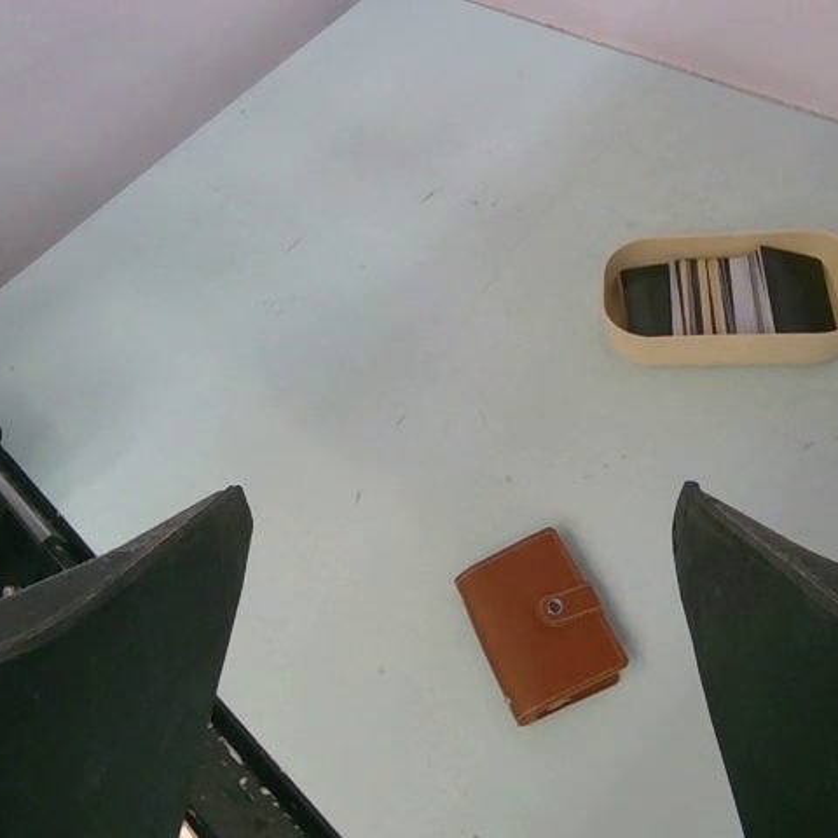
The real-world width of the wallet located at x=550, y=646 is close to 7.9 cm.
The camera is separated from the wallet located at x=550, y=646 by 47.1 cm.
